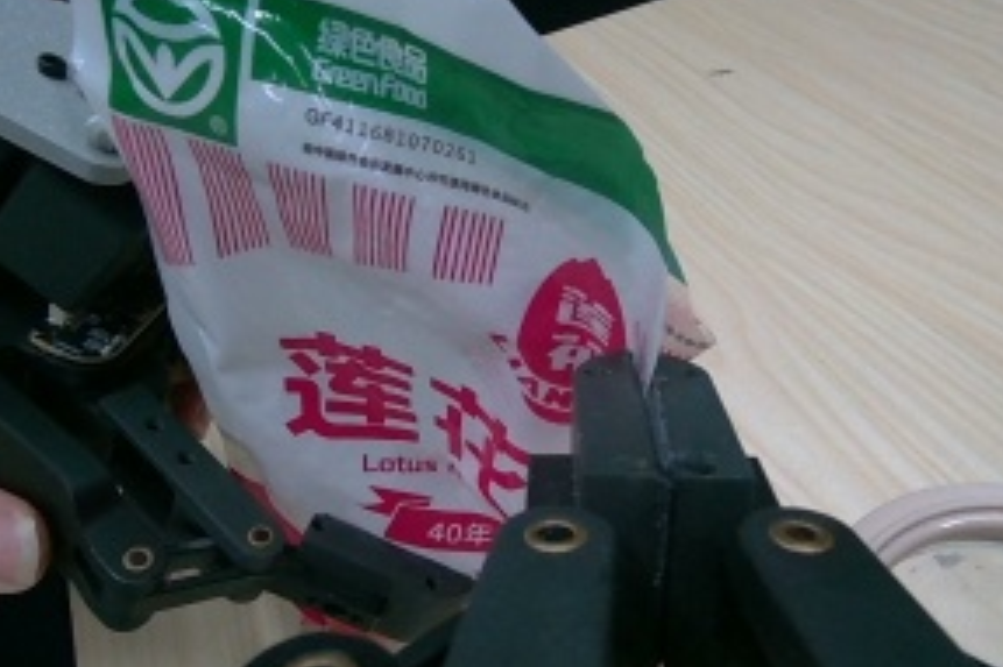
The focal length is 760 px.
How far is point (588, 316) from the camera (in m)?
0.112
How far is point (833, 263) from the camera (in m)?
0.326
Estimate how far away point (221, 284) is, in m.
0.108
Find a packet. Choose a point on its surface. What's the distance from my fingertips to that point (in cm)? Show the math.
Where the fingertips would meet: at (627, 424), depth ~ 11.2 cm
Packet: at (393, 176), depth ~ 9.6 cm
Ahead = object depth - fingertip depth = 9.6 - 11.2 = -1.6 cm
Right of the fingertips ~ -3.1 cm
Down from the fingertips ~ -3.3 cm
Distance = sqrt(ahead**2 + right**2 + down**2) = sqrt((-1.6)**2 + (-3.1)**2 + (-3.3)**2) = 4.8 cm
